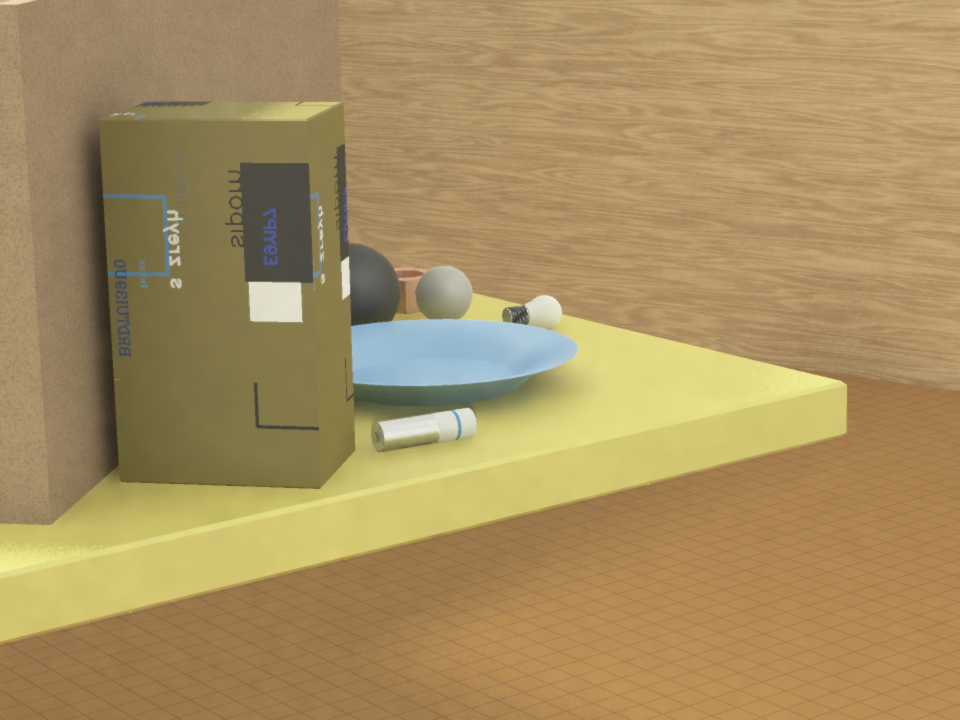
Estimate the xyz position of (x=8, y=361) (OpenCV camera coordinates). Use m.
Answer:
(-0.198, 0.001, 0.965)

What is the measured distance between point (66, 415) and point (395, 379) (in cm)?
25.1

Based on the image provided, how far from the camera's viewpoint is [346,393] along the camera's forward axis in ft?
3.490

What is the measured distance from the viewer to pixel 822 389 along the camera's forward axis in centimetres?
119.0

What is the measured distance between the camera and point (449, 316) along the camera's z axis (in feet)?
4.420

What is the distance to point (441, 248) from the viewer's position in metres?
5.557

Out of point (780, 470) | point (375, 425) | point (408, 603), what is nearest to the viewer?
point (375, 425)

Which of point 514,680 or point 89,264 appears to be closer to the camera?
point 89,264

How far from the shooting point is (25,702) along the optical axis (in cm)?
318.7

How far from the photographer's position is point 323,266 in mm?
1018

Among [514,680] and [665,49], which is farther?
[665,49]

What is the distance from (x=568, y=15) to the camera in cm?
520.6

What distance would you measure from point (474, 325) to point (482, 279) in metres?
4.230

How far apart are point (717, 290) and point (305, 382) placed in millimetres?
4147

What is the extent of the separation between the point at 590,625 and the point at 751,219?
178.2 centimetres

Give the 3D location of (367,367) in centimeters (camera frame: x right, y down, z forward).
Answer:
(-6.1, 0.4, 123.5)

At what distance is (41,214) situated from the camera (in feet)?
3.153
